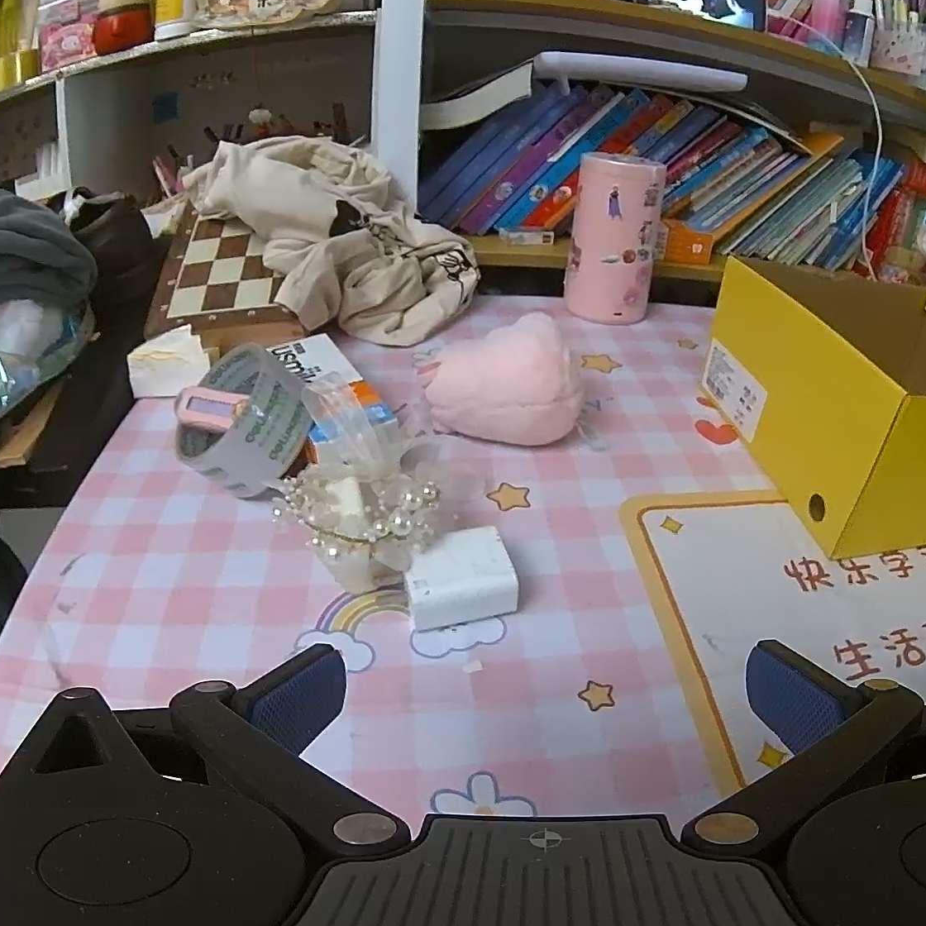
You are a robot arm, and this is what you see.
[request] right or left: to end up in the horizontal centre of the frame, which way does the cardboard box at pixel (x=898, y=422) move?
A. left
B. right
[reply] A. left
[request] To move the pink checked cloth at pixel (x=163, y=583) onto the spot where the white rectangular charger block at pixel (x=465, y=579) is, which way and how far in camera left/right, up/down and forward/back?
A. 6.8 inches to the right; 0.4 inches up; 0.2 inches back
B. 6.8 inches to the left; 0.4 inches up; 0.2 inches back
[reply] A. 6.8 inches to the right; 0.4 inches up; 0.2 inches back
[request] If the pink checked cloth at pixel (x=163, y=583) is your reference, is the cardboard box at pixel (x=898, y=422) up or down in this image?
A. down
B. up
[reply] B. up
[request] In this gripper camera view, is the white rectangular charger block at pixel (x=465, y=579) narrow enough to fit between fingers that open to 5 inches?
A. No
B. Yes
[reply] B. Yes
